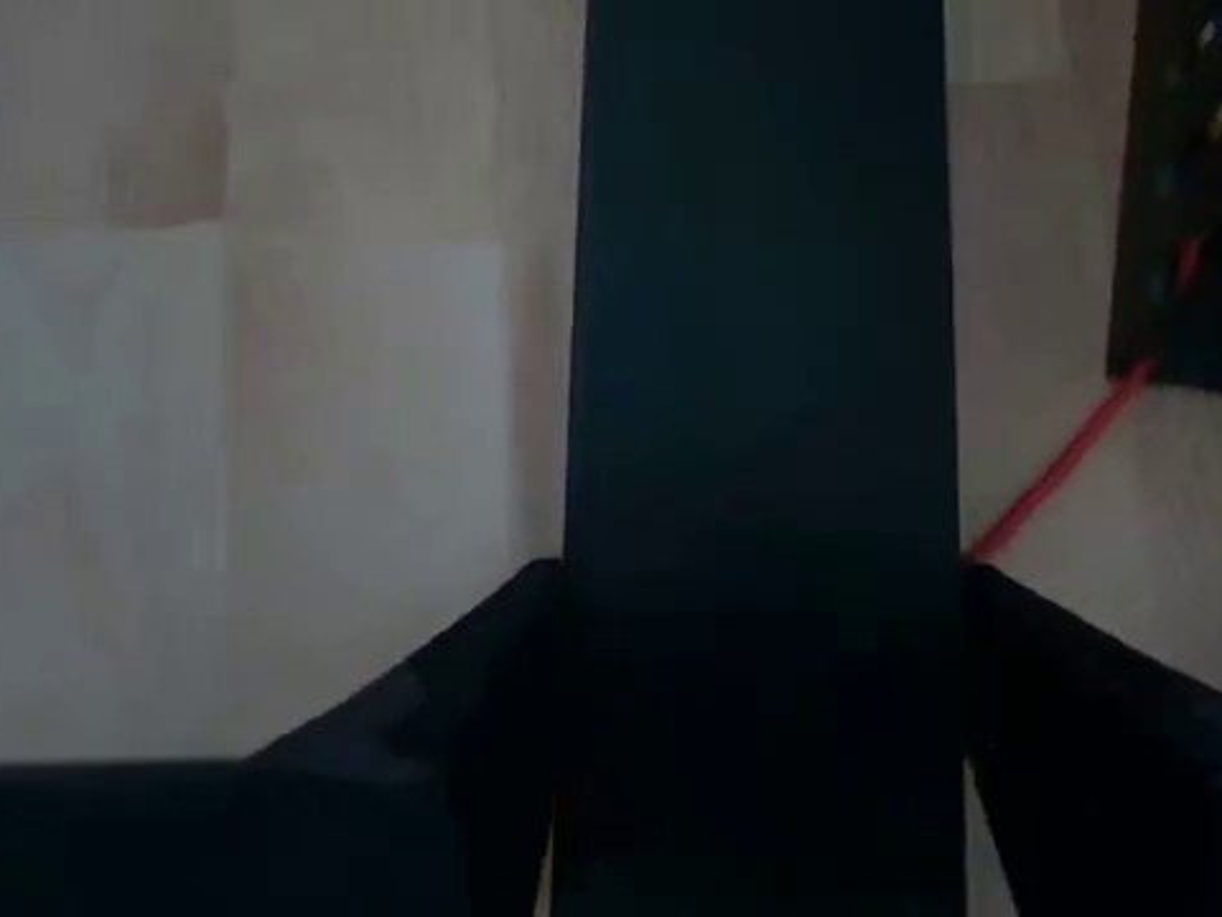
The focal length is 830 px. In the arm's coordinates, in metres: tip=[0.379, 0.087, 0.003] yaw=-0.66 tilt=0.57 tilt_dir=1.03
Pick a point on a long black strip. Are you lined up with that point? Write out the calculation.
Long black strip: at (762, 801)
Spot straight below the gripper: (762, 603)
Gap right in the image: about -0.001 m
Gap up in the image: about -0.023 m
Image right, in the arm's axes = (cos(yaw), sin(yaw)) = (cos(-0.66), sin(-0.66)) = (0.790, -0.613)
Image up, in the arm's axes = (-sin(yaw), cos(yaw)) = (0.613, 0.790)
Move = gap right * image right + gap up * image up = -0.001 * (0.790, -0.613) + (-0.023) * (0.613, 0.790) = (-0.015, -0.018) m
Target = tip + move = (0.379, 0.087) + (-0.015, -0.018) = (0.364, 0.069) m
Distance to move = sqrt((-0.015)^2 + (-0.018)^2) = 0.023 m
Lined up (within 0.02 m)? 0.023 >= 0.02, so no
